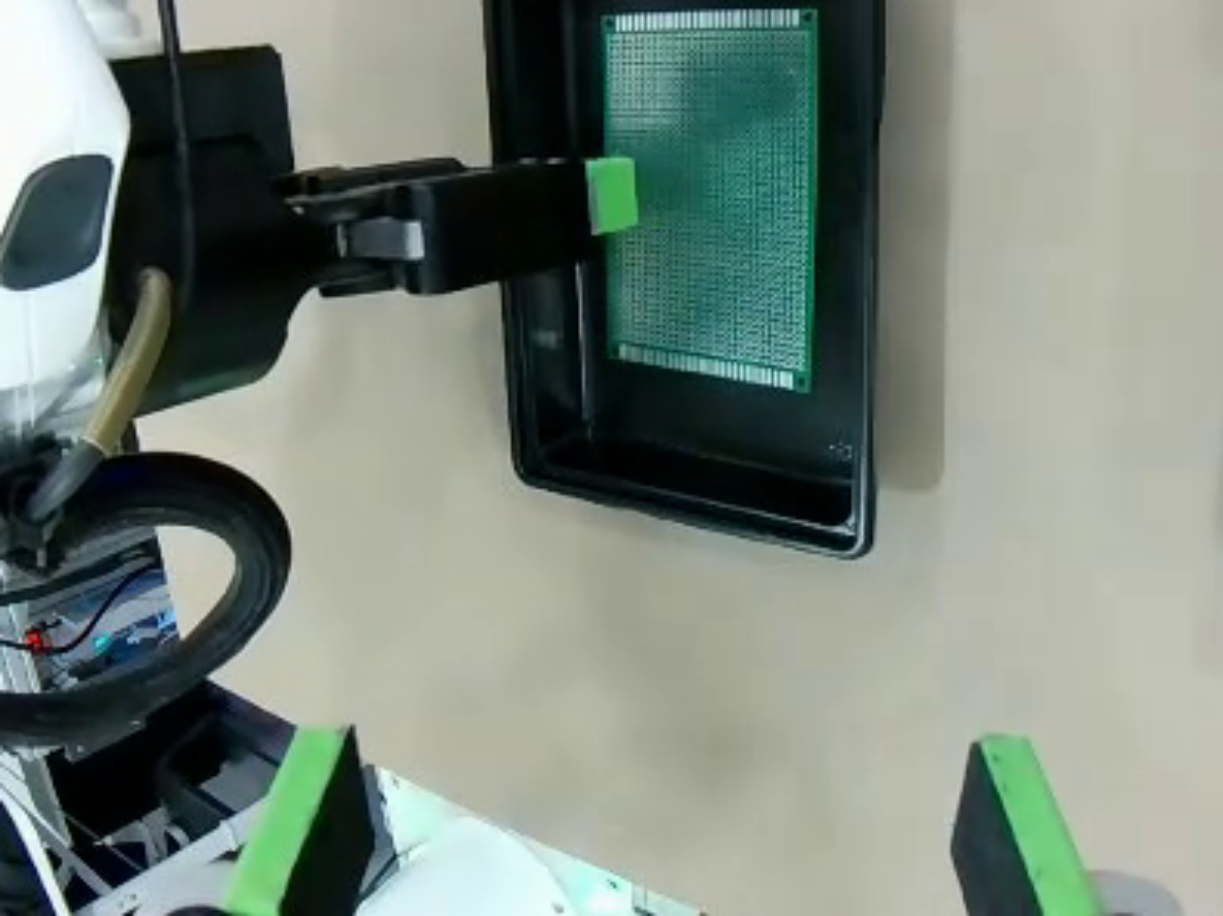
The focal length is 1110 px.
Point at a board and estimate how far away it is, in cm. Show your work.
Position in the image: (707, 190)
Endpoints: (710, 10), (710, 375)
Apparent size = 375 - 10 = 365 px
Physical size ≈ 12.0 cm
Distance = focal length × physical size / apparent size = 1110 × 12.0 / 365 = 36.5 cm
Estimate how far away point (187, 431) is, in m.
0.591
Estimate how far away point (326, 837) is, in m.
0.117
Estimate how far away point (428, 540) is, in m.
0.486
